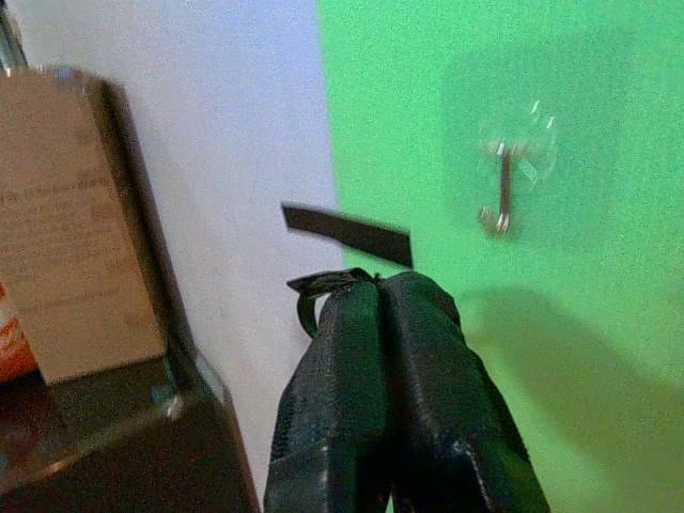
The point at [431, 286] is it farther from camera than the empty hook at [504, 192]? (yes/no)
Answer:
No
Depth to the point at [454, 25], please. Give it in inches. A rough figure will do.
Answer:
5 in
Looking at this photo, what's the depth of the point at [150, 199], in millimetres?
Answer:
641 mm
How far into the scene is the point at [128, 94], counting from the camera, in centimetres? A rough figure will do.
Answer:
56 cm
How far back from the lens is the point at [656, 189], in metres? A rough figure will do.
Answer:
0.10 m
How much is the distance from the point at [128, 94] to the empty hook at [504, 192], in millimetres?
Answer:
574 mm
